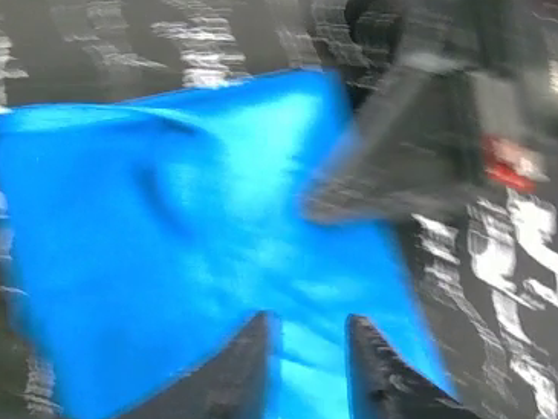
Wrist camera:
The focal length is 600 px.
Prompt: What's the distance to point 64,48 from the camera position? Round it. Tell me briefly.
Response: 0.26 m.

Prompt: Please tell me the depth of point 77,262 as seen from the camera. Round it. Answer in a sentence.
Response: Its depth is about 0.23 m.

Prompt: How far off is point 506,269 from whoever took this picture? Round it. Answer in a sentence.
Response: Its depth is about 0.33 m.

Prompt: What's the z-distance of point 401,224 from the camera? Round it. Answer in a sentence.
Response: It's roughly 0.31 m from the lens.

